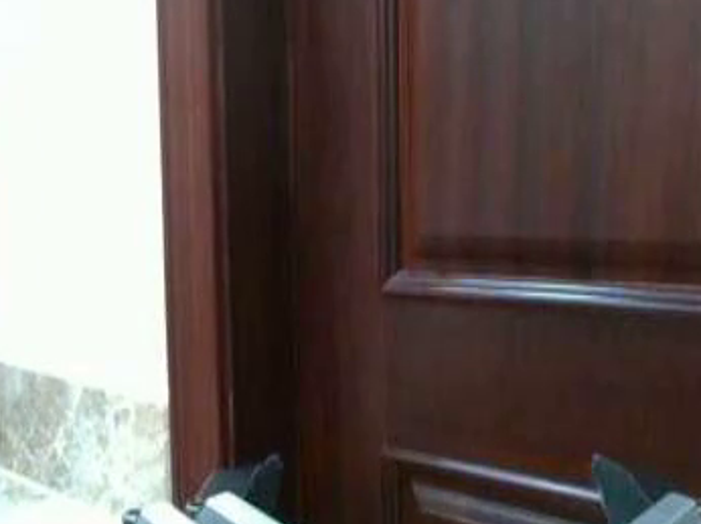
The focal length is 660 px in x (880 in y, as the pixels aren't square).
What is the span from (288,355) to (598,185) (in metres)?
0.351

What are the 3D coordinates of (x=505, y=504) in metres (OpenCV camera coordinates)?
(0.142, 0.167, 0.598)

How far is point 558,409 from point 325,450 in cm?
26.3

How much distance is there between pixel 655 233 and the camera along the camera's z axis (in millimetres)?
511

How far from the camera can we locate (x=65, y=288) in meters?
0.810

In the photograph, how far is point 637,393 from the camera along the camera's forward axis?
52.4 centimetres

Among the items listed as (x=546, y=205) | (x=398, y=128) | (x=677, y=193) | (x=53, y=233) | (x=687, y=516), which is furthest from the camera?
(x=53, y=233)

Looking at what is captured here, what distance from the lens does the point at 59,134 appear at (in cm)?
81.0

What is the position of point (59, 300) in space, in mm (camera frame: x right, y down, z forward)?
(-349, 34, 817)

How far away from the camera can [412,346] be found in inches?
25.48

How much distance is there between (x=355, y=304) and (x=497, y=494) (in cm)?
20.1

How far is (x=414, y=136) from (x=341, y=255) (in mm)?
124

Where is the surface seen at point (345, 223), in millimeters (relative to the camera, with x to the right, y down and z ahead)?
(-6, -31, 685)

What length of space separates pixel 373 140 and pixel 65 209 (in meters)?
0.392

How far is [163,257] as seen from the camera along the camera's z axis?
2.207 ft

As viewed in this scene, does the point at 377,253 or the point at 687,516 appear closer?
the point at 687,516

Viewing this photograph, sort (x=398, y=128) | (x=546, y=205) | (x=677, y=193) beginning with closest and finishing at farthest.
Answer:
(x=677, y=193) < (x=546, y=205) < (x=398, y=128)

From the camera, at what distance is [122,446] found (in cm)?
73.6

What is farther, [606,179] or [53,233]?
[53,233]

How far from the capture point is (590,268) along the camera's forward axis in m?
0.543

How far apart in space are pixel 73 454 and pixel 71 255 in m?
0.174

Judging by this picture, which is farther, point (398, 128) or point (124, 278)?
point (124, 278)

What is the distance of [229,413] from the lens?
0.663 metres
